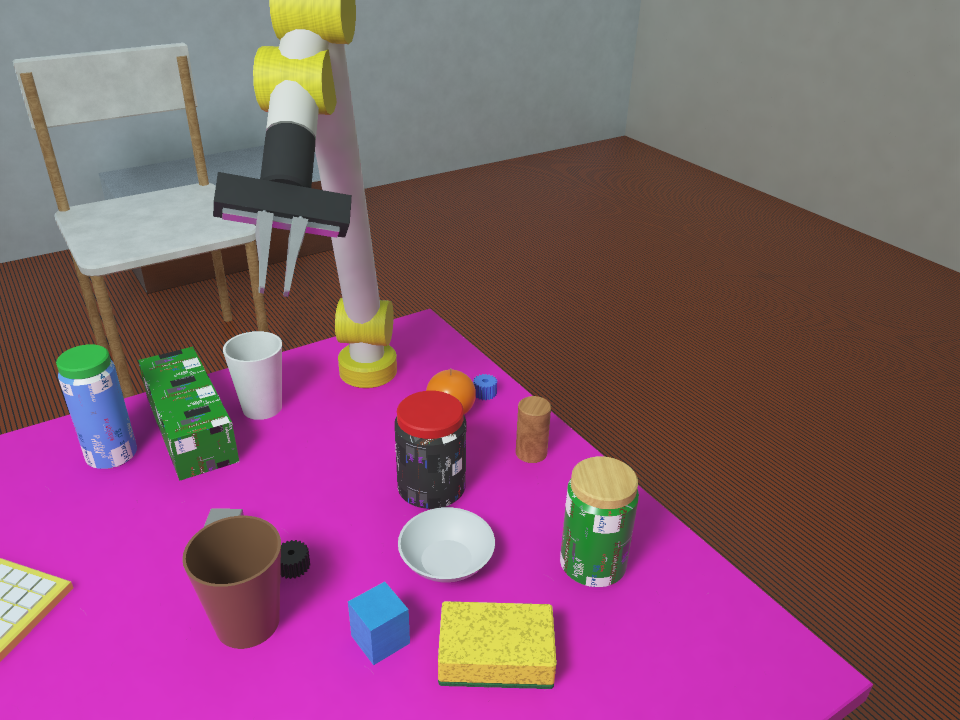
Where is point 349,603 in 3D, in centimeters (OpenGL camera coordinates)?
(-12.7, -23.7, -77.9)

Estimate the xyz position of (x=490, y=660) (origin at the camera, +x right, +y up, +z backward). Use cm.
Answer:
(1.0, -28.0, -74.5)

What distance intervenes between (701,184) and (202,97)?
218.9cm

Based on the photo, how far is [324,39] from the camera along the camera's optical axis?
81.0cm

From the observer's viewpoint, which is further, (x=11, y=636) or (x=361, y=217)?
(x=361, y=217)

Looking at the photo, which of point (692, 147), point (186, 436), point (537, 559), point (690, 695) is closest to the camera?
point (690, 695)

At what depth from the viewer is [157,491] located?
98.0 centimetres

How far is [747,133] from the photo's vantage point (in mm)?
3619

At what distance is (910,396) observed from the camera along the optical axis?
7.589 feet

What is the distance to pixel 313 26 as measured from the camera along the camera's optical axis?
795 mm

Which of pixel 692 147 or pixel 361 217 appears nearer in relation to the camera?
pixel 361 217

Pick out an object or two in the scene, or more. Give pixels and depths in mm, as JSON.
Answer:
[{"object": "jar", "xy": [430, 449], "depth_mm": 906}, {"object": "gear", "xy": [294, 559], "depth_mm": 865}]

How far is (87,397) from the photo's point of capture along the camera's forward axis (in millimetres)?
945

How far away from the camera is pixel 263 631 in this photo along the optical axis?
79.1 cm

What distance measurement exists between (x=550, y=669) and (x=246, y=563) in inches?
12.80

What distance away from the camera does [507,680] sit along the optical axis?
0.756 meters

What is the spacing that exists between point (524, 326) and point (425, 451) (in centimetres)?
171.9

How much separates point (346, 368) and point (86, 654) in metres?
0.502
